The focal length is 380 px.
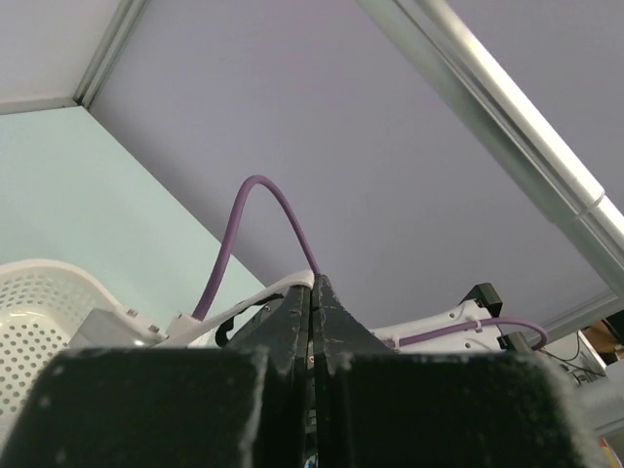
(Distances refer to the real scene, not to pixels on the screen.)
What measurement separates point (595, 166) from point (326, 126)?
0.479 m

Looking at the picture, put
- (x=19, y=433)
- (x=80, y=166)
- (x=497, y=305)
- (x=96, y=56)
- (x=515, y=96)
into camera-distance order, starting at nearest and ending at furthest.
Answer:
(x=19, y=433)
(x=515, y=96)
(x=497, y=305)
(x=80, y=166)
(x=96, y=56)

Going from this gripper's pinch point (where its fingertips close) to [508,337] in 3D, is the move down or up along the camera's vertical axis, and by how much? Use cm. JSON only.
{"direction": "down", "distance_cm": 8.8}

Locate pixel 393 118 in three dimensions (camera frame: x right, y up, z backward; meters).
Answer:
(0.144, 0.218, -0.701)

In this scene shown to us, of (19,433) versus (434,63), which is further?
(434,63)

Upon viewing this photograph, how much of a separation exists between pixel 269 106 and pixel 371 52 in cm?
21.7

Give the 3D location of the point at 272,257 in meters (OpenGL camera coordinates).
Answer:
(-0.099, -0.048, -0.881)

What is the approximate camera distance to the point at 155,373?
0.109 ft

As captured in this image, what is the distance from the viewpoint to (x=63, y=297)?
0.496 metres

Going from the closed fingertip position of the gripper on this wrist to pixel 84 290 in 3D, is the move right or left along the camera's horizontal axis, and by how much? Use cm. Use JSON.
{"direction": "left", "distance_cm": 29.8}

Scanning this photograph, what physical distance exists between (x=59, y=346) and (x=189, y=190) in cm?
44.1

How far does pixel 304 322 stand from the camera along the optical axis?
97 millimetres

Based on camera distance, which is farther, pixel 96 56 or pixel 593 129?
pixel 96 56

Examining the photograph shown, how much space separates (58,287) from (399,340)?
429mm

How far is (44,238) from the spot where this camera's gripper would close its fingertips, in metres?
0.583

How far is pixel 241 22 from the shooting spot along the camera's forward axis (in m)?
0.698

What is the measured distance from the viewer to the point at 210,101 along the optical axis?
77.1 cm

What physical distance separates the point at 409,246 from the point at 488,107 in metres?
0.680

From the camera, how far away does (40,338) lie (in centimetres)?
48.2

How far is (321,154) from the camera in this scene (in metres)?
0.759

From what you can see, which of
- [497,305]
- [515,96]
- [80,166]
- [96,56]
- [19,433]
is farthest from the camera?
[96,56]

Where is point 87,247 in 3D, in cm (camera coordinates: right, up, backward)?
(-36.6, -1.6, -60.7)

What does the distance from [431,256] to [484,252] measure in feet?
0.334

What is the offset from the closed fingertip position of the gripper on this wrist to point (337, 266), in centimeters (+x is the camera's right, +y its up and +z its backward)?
(5.2, -4.8, -70.0)

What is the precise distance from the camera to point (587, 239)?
139 mm

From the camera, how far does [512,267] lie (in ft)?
2.479

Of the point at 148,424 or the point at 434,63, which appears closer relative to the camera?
the point at 148,424
